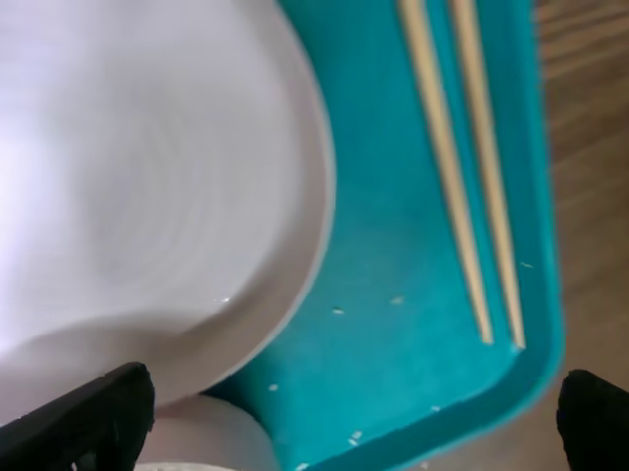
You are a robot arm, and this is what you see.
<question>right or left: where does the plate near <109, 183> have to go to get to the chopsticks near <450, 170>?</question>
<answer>right</answer>
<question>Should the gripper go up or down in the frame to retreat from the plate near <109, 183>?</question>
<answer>down</answer>
